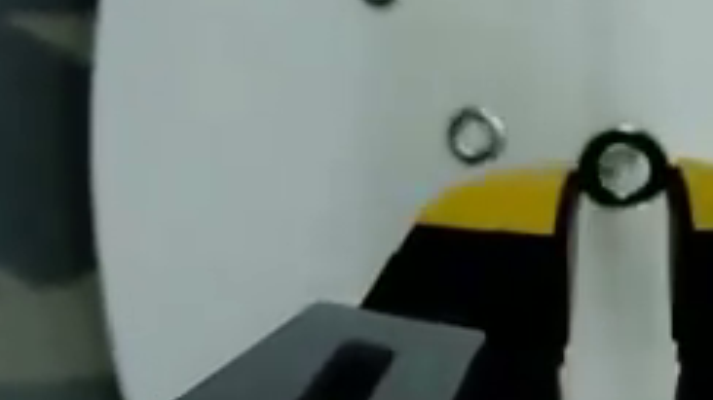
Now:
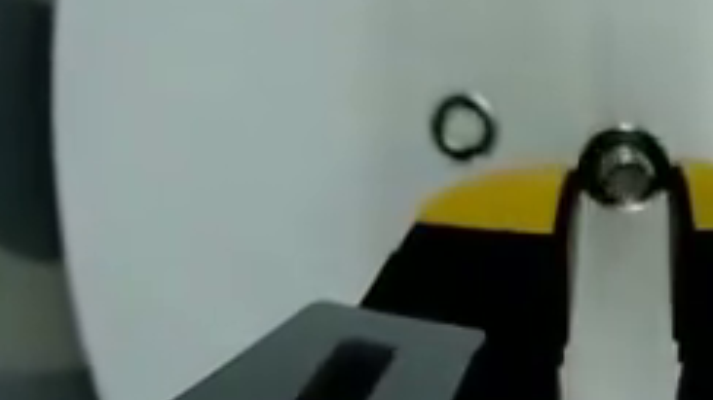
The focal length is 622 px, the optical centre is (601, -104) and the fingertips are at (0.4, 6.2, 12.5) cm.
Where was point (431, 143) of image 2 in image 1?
[446, 150]
